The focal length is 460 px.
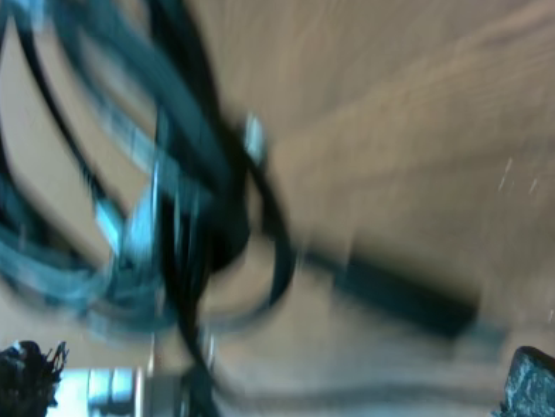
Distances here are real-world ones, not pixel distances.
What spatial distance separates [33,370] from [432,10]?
0.319 metres

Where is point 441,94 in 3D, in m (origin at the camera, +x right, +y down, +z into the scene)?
(0.108, -0.076, 0.300)

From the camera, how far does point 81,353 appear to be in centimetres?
80.0

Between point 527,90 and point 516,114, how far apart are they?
1.3cm

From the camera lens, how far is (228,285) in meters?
0.793

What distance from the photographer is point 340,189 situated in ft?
1.404

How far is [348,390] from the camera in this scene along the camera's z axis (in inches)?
15.54

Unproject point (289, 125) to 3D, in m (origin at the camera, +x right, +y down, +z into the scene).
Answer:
(0.015, -0.101, 0.559)

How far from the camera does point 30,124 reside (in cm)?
80.6

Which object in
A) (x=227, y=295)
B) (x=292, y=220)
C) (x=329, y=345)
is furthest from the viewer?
(x=227, y=295)

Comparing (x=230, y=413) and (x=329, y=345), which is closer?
(x=329, y=345)

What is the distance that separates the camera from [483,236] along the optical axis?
0.261 m

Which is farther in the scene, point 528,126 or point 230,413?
point 230,413

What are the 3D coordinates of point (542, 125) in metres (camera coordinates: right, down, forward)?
(0.134, -0.042, 0.228)

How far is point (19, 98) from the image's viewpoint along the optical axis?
0.804 meters

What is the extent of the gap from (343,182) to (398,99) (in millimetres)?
101

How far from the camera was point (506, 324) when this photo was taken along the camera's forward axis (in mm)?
244

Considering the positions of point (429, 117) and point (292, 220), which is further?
point (292, 220)

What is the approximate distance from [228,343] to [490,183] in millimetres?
603

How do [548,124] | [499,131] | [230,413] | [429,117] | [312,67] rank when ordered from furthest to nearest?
[230,413] → [312,67] → [429,117] → [499,131] → [548,124]

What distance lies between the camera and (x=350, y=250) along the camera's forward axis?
1.332ft

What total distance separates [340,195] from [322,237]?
5.4 centimetres

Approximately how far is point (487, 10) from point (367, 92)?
5.28 inches
